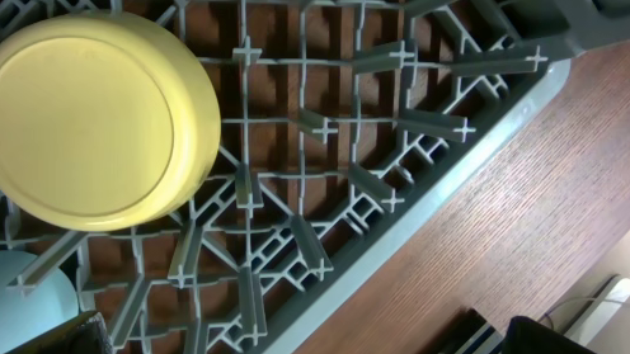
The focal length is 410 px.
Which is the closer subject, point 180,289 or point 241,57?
point 241,57

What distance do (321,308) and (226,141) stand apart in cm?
13.9

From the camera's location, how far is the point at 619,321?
1.293m

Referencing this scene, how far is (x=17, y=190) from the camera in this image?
0.185 metres

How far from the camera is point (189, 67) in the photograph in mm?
206

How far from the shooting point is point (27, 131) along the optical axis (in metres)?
0.181

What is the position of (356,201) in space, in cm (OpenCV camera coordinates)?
(3.0, 1.7, 29.8)

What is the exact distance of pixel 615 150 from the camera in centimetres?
35.0

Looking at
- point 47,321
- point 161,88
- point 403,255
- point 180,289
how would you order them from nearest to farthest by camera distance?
point 161,88
point 47,321
point 180,289
point 403,255

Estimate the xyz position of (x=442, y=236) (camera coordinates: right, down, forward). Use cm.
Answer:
(10.4, 4.9, 33.8)

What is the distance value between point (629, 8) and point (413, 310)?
0.252 metres

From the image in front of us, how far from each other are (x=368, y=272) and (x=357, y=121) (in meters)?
0.109

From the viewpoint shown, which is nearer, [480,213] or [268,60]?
[268,60]

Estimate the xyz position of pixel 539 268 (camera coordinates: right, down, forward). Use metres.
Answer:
(0.196, 0.080, 0.362)

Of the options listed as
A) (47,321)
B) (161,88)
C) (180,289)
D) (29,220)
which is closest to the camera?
(161,88)

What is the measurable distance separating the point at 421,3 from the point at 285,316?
23.5 centimetres

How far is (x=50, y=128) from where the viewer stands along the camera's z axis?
18.2 centimetres

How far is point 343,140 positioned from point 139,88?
0.152m

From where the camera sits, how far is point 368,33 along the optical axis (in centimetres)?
28.9

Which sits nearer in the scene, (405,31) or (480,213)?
(405,31)

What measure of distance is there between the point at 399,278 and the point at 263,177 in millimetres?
144

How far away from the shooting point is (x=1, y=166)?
7.14 inches

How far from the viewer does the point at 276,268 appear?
0.301 m
